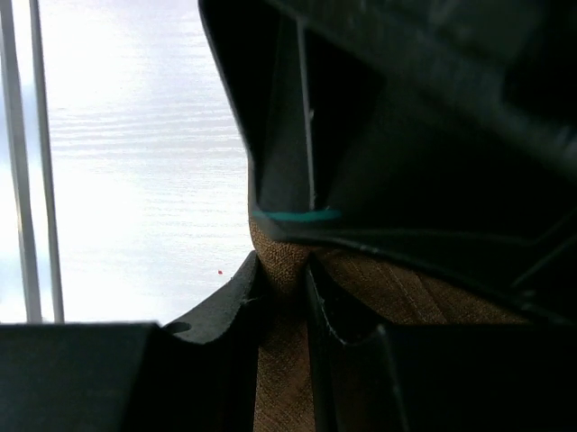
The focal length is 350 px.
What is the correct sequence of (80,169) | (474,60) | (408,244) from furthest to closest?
(80,169), (408,244), (474,60)

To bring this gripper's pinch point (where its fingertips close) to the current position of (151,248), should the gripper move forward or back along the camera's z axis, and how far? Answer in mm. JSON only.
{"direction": "forward", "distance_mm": 21}

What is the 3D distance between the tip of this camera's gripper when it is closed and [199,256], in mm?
42

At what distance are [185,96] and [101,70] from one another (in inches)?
1.74

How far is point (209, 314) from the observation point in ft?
0.289

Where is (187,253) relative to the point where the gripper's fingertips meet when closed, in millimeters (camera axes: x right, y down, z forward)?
(-45, -4, 17)

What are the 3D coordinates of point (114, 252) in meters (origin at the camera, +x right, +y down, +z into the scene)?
(-0.086, 0.018, 0.175)

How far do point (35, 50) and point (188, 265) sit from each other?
0.126m

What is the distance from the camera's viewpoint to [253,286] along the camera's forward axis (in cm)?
11.2

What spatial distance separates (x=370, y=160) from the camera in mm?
64

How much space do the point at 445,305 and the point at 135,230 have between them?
144mm

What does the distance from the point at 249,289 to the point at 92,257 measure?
0.371ft

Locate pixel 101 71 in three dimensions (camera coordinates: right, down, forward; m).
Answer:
(-0.086, -0.067, 0.161)

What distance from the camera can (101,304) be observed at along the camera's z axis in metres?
0.182

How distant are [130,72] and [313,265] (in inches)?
4.69

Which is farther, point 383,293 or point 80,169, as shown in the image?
point 80,169

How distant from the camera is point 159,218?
0.166m

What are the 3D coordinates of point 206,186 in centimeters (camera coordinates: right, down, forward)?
(-3.6, -1.4, 15.9)

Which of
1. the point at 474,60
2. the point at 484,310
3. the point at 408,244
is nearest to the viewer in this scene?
the point at 474,60

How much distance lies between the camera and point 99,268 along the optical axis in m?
0.178

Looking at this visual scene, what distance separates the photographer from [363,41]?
0.037 m

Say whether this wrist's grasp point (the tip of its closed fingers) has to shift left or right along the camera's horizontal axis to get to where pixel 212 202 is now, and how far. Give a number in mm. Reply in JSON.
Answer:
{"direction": "left", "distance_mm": 32}

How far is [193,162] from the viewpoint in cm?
15.8

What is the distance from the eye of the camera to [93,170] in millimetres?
170

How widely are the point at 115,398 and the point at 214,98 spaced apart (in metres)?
0.139

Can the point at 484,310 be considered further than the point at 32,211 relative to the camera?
No
